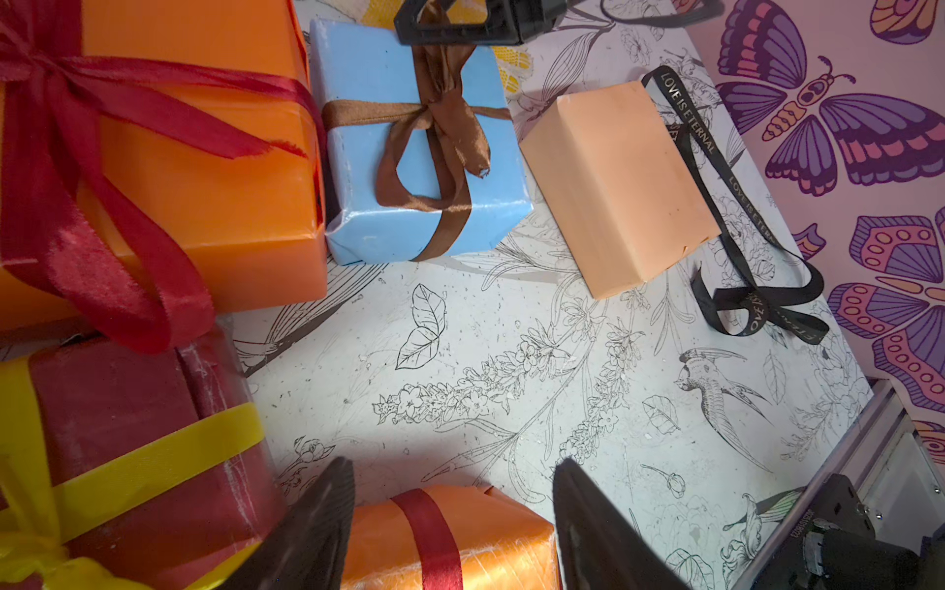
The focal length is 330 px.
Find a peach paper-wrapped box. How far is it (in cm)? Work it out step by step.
Pixel: (635, 220)
Endpoints: (571, 94), (660, 273)
Size in the image = √((660 − 571)² + (273 − 94)²) = 200 px
Physical size ≈ 16.7 cm
Distance = focal length × physical size / size in the image = 330 × 16.7 / 200 = 27.6 cm
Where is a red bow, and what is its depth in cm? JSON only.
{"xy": [64, 87], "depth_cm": 11.7}
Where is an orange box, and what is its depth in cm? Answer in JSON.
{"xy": [240, 210], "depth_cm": 13.6}
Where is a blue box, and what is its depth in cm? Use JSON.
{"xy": [362, 64], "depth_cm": 20.8}
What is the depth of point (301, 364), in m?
0.229
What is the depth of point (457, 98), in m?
0.212
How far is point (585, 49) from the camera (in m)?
0.424
